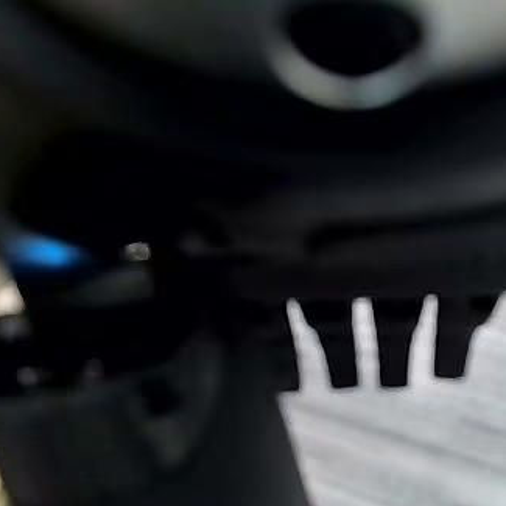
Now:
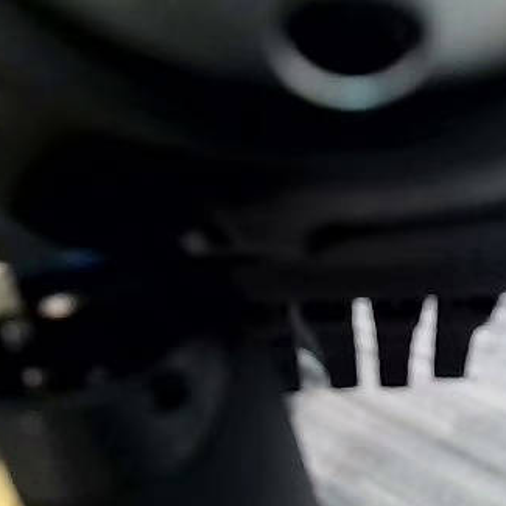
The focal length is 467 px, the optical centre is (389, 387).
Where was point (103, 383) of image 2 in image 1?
on the gripper
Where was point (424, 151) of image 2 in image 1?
on the gripper
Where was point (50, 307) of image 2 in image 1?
moved
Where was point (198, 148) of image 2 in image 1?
on the gripper
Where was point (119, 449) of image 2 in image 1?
on the gripper
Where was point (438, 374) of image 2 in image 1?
on the gripper
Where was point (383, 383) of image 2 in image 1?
on the gripper
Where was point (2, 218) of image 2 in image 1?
on the gripper
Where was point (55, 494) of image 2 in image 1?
on the gripper
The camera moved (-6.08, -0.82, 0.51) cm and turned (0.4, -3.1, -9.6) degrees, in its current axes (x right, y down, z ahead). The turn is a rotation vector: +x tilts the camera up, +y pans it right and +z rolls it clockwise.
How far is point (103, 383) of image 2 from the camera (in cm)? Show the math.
Same point in image 1: it moves with the camera, so can't triangulate
Depth by eye ≈ 4.8 cm
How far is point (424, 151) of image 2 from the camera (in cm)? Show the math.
Same point in image 1: it moves with the camera, so can't triangulate
Depth by eye ≈ 4.5 cm
